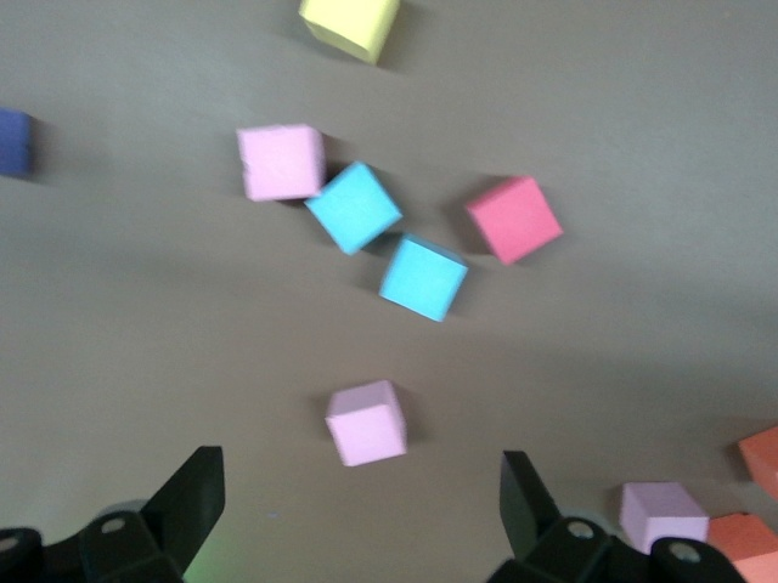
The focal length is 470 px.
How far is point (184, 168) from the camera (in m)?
0.47
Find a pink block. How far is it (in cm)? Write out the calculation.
Location: (364, 423)
Edge pixels: (356, 386), (376, 460)
Span in pixels = √((376 - 356)² + (460 - 386)²) = 77 px
Physical span ≈ 8.2 cm
Distance from the camera = focal length × physical span / span in pixels = 470 × 8.2 / 77 = 50.1 cm
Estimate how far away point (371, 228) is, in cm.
42.9
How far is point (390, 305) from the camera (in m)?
0.51
